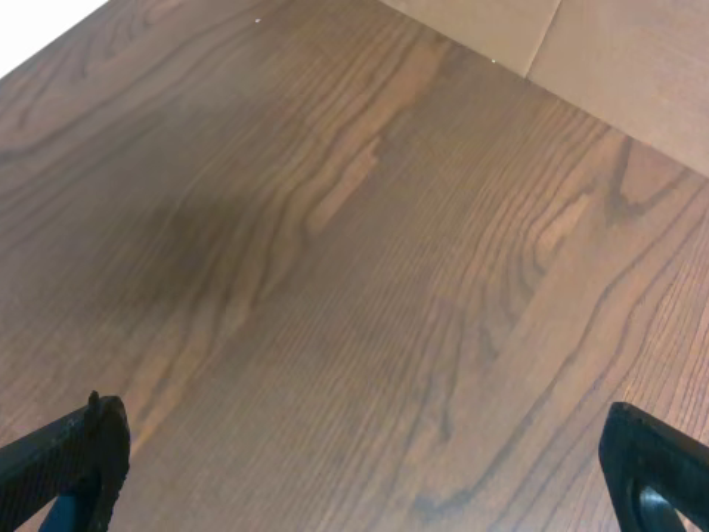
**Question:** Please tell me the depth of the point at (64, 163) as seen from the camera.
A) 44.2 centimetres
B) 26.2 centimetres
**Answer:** A

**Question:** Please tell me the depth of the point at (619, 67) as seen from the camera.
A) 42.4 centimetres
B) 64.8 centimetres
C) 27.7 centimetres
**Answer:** A

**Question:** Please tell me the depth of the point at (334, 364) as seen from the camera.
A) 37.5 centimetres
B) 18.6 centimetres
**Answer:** A

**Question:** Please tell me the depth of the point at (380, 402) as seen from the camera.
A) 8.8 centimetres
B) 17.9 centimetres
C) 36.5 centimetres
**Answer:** C

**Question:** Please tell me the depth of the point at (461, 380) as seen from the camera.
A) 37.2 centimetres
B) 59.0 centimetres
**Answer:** A

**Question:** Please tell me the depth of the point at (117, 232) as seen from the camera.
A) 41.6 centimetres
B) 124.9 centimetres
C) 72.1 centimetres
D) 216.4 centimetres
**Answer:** A

